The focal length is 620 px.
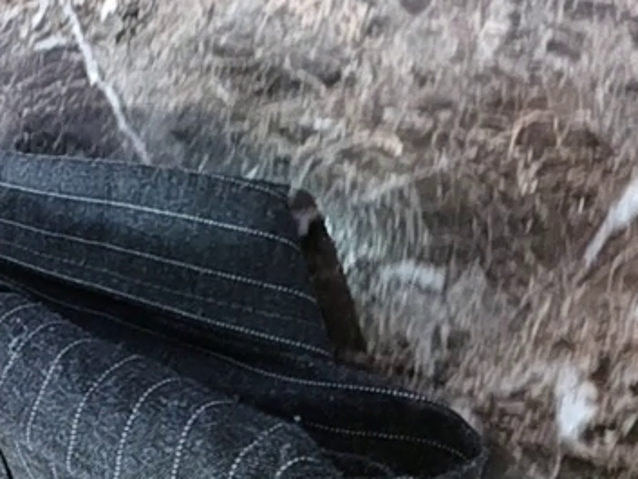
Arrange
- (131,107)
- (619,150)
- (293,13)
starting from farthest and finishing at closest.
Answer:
(131,107)
(293,13)
(619,150)

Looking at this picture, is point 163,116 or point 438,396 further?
point 163,116

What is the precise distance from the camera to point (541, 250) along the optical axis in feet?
0.41

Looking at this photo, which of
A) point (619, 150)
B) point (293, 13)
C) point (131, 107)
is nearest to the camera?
point (619, 150)

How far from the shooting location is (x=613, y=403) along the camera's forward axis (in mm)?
117

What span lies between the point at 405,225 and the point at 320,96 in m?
0.04

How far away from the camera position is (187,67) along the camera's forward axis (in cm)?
17.3

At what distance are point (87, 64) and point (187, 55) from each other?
45mm

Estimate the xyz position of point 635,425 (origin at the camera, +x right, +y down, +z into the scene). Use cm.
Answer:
(6.7, 3.9, 11.5)

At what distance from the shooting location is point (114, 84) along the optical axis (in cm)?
18.7

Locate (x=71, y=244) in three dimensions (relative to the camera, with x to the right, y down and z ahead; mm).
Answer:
(-75, 2, 178)

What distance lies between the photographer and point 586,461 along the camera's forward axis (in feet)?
0.39

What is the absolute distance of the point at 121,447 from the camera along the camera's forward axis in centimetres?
10.4

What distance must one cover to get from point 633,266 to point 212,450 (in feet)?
0.29

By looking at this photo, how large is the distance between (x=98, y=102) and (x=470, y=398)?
145mm

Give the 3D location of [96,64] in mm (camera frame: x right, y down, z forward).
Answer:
(-74, -59, 192)

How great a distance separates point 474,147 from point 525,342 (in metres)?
0.04

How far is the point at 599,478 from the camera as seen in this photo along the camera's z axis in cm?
11.7

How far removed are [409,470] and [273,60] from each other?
108 mm

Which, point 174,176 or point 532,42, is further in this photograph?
point 174,176

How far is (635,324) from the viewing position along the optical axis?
0.382ft

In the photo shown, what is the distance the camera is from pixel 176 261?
16.1cm
